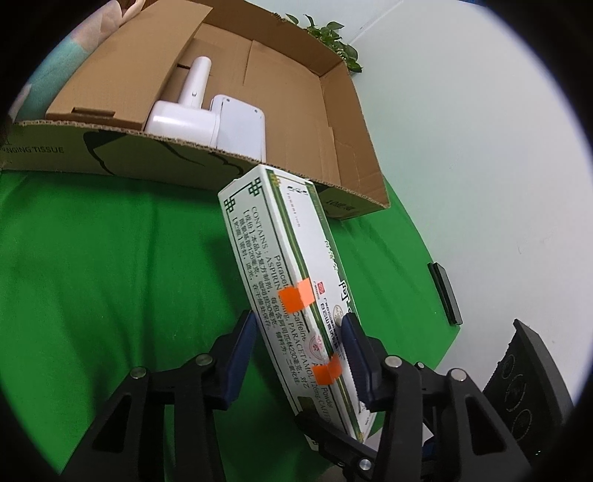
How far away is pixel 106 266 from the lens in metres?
0.106

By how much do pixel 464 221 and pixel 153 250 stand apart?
2.208 ft

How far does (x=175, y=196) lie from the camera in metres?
0.164

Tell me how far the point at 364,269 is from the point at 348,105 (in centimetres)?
27.5

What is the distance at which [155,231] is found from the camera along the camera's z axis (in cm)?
14.1

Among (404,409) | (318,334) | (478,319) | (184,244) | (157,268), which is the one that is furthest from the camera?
(478,319)

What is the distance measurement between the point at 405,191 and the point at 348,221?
0.446 metres

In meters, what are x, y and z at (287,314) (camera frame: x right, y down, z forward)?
(-0.005, 0.028, 0.108)

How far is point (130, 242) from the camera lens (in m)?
0.124

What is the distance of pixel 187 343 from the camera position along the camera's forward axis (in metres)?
0.122

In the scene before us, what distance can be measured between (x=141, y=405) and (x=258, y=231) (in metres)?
0.092

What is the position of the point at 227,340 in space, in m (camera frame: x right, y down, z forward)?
(-0.031, 0.036, 0.091)

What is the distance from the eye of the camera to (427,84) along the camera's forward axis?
21.21 inches

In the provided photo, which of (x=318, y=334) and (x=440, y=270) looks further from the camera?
(x=440, y=270)

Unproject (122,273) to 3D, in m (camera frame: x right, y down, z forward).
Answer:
(-0.111, 0.010, 0.113)

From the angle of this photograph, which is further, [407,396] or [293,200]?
[293,200]

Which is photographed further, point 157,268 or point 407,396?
point 157,268

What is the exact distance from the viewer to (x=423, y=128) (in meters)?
0.581

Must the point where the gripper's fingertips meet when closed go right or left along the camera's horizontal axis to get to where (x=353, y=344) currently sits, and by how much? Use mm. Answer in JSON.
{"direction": "right", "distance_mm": 25}

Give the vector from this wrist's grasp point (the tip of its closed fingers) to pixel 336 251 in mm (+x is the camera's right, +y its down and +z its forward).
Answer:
(25, -38, 14)

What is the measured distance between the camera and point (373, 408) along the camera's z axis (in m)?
0.065

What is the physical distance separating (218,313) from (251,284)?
0.156 ft

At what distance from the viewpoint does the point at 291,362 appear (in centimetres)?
11.2

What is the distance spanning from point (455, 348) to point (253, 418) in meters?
0.620

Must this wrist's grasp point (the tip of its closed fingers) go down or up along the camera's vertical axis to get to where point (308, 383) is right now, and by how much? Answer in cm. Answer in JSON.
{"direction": "down", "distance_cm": 3.3}

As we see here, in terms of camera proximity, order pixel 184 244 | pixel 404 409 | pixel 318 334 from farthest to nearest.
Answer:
1. pixel 184 244
2. pixel 318 334
3. pixel 404 409

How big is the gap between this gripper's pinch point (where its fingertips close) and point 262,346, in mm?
46
